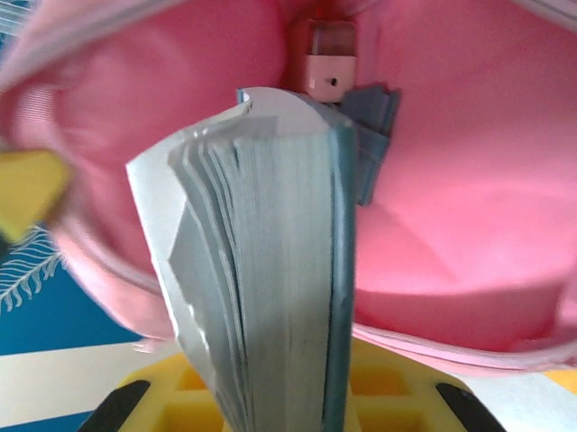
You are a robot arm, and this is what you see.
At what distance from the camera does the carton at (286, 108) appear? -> There isn't a carton in this view.
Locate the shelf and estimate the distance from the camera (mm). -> This image doesn't seem to have a shelf in it.
please estimate depth for the thick squared-paper notebook at (270, 288) -> 54 millimeters
